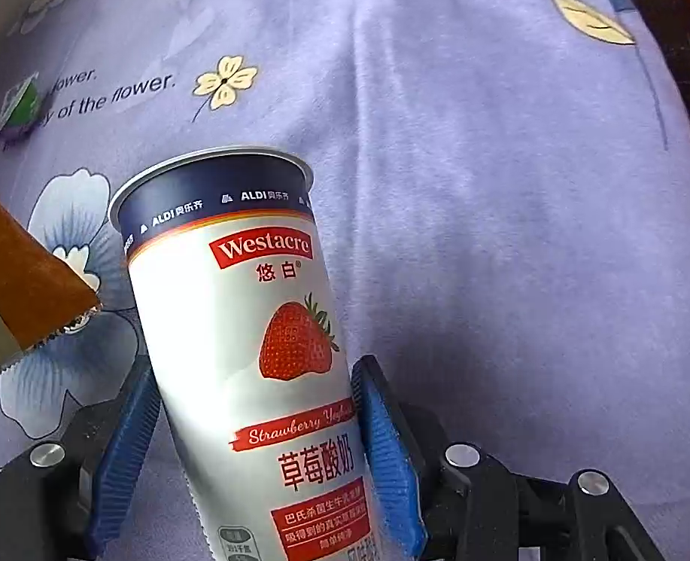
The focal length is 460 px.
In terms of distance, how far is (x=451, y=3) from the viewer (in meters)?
0.216

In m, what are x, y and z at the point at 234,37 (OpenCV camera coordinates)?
(-0.065, -0.154, 0.257)

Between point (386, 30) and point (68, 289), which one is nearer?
point (68, 289)

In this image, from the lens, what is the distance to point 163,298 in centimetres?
9.6

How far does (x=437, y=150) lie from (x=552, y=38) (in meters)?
0.092

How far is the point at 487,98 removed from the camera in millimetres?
198

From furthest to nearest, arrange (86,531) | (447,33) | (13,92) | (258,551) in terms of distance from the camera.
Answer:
(13,92), (447,33), (258,551), (86,531)

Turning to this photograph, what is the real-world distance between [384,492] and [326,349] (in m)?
0.034

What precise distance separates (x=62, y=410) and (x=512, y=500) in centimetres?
22.5

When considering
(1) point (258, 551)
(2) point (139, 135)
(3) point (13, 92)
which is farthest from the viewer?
(3) point (13, 92)

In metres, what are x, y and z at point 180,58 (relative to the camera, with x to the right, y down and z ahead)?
(-0.104, -0.147, 0.265)

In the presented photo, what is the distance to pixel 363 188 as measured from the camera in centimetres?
20.2

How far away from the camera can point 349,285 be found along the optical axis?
19.0 centimetres

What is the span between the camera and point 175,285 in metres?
0.095

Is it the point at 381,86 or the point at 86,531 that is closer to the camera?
the point at 86,531

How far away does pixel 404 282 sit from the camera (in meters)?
0.184

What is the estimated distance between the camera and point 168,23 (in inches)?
11.12

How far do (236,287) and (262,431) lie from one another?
0.031 m

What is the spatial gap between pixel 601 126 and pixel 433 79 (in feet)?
0.276

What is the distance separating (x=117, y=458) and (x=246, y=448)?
1.06 inches

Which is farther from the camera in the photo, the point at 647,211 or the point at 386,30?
the point at 386,30

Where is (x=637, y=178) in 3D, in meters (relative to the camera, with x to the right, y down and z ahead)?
(0.130, -0.040, 0.169)

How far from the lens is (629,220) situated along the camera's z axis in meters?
0.166
